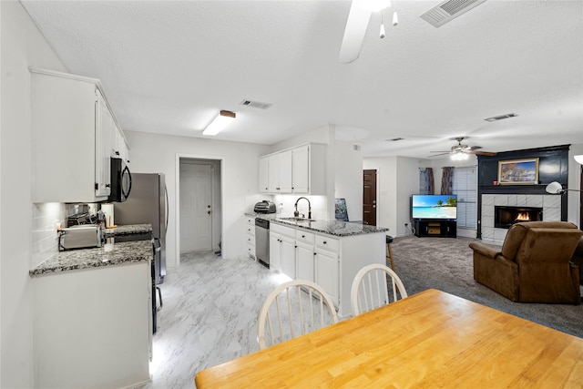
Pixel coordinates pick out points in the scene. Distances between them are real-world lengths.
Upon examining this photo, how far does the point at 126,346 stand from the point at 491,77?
12.3 feet

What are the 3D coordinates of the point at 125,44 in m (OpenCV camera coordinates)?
(-1.20, -1.09, 1.87)

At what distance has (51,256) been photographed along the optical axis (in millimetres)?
1897

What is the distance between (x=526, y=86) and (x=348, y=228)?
229 centimetres

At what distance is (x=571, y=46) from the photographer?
1.86m

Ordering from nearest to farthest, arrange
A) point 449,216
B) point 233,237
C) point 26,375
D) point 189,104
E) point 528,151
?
point 26,375 → point 189,104 → point 233,237 → point 528,151 → point 449,216

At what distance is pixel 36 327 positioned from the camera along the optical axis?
158 centimetres

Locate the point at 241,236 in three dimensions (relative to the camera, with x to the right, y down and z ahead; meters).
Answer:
(-1.03, 0.87, 5.38)

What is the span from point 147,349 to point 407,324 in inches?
70.3

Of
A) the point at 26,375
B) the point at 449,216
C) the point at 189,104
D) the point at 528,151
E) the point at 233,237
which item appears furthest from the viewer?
the point at 449,216

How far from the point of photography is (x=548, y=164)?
19.6ft

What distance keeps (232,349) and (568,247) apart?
391cm

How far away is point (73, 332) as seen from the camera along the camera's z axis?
5.44 ft

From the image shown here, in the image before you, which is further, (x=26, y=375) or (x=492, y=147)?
(x=492, y=147)

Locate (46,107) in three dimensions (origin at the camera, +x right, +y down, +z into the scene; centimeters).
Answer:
(-155, -55, 163)

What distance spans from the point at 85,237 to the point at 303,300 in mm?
2346

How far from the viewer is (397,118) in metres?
3.78

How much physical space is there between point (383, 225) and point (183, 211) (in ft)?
18.8

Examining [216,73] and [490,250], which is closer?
[216,73]

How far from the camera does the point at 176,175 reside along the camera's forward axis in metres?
4.77

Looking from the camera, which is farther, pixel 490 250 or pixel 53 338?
pixel 490 250

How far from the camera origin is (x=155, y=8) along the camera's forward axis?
1.51 meters

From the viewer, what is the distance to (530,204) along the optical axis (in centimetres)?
627
